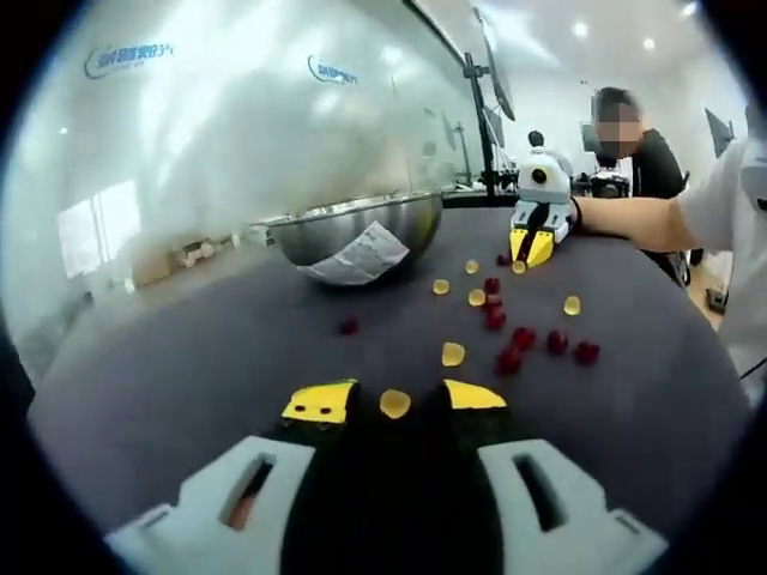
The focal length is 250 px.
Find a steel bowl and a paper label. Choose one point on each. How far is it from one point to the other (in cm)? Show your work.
Steel bowl: at (352, 242), depth ≈ 20.5 cm
Paper label: at (376, 250), depth ≈ 21.6 cm
Gap in the image plane ≈ 2.0 cm
Depth gap = 21.6 - 20.5 = 1.1 cm
Straight-line distance = sqrt(gap in the image plane^2 + depth gap^2) = sqrt(2.0^2 + 1.1^2) = 2.3 cm
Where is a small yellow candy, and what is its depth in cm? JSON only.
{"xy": [453, 352], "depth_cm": 15.3}
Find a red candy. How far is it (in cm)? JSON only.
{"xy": [523, 338], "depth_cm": 14.5}
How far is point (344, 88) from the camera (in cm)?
70.1
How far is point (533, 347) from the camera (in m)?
0.145
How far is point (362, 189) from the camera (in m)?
0.901
